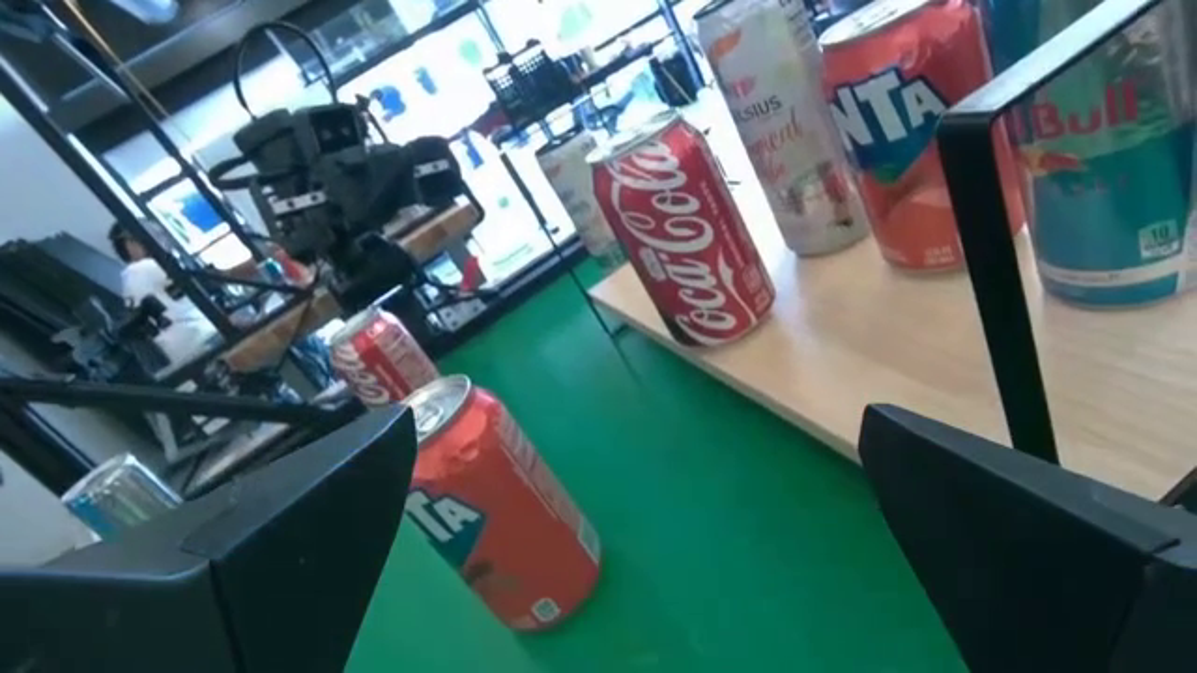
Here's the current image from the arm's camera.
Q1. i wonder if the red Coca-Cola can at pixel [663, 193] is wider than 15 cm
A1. no

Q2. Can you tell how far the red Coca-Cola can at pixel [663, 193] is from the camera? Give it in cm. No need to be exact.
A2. 30

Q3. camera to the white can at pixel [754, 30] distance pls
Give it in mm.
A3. 303

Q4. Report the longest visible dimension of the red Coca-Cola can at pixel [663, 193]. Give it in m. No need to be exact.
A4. 0.12

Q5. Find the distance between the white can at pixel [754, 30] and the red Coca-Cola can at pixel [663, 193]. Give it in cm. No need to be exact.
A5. 10

